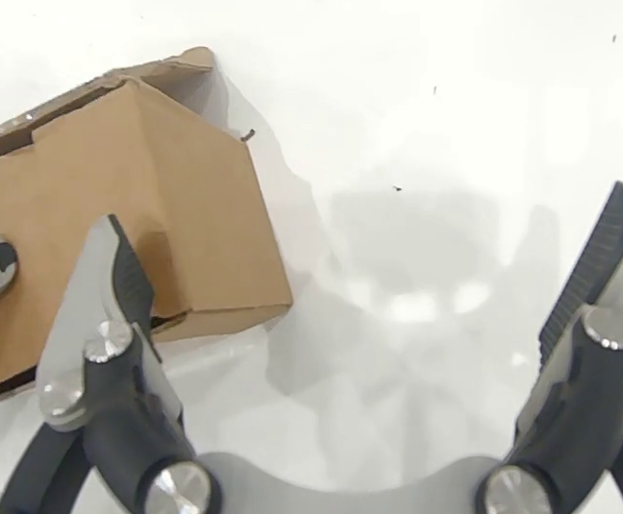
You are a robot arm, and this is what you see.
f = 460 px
> Of the surface at [354, 362] and the surface at [198, 325], which has the smaller depth?
surface at [198, 325]
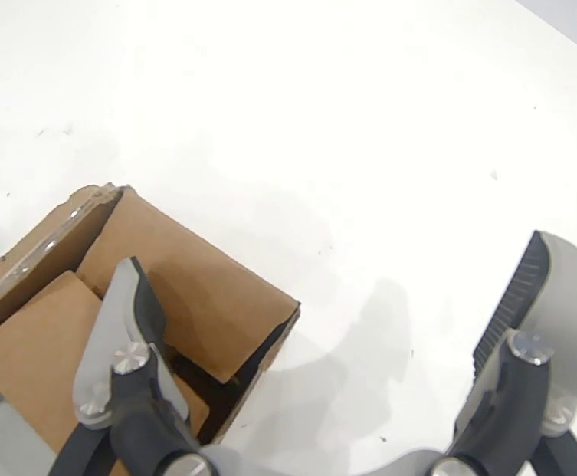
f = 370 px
> Of the surface at [357, 194] and the surface at [90, 356], which has the smaller depth?
surface at [90, 356]
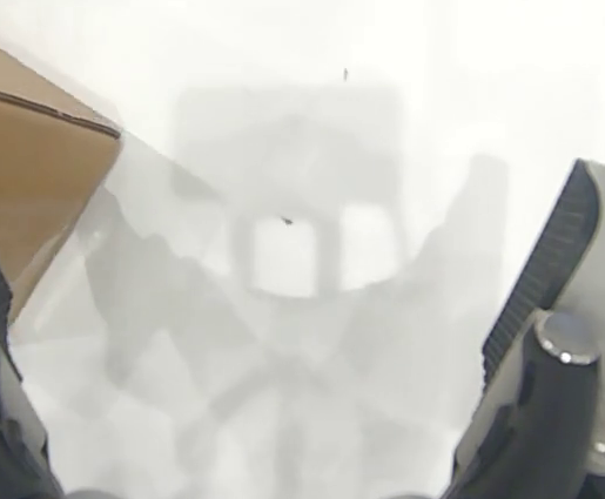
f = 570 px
> Of the surface at [203, 253] and the surface at [599, 484], which has the smaller depth?
surface at [599, 484]
